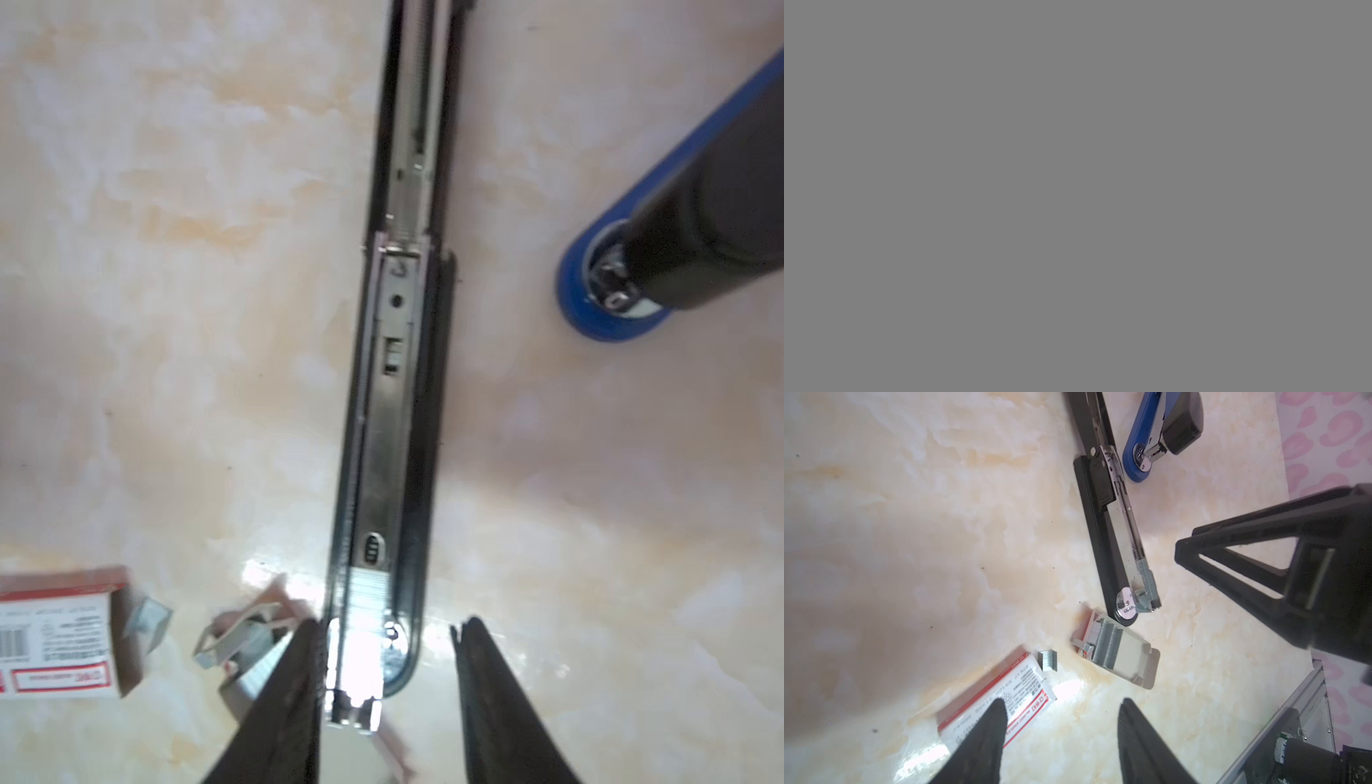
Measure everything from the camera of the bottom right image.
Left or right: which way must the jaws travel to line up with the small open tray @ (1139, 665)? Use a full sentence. To reach the small open tray @ (1139, 665), the hand has to go right.
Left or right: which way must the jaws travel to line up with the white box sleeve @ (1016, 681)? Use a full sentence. To reach the white box sleeve @ (1016, 681), the hand has to go left.
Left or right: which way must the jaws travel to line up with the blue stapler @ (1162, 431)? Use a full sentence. To reach the blue stapler @ (1162, 431), the hand has to go right.
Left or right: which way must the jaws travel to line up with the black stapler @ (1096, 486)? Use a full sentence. To reach the black stapler @ (1096, 486), the hand has to go right.
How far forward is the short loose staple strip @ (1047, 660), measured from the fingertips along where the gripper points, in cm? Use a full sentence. Measured along the approach axis, the fingertips are short of the short loose staple strip @ (1047, 660) by 7.1 centimeters.
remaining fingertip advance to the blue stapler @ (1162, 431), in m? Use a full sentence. The forward distance from the fingertips along the approach axis to the blue stapler @ (1162, 431) is 0.179 meters.
